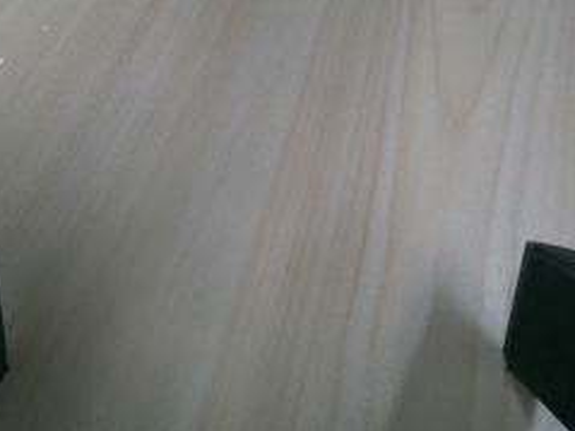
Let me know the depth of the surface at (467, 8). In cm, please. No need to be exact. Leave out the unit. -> 15
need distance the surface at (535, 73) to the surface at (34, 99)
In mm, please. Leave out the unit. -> 125
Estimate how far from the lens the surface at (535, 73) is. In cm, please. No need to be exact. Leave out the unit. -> 14
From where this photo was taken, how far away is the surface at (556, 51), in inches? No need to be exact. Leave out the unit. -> 6
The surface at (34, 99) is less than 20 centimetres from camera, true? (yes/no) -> Yes
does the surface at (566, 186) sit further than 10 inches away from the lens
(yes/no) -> No
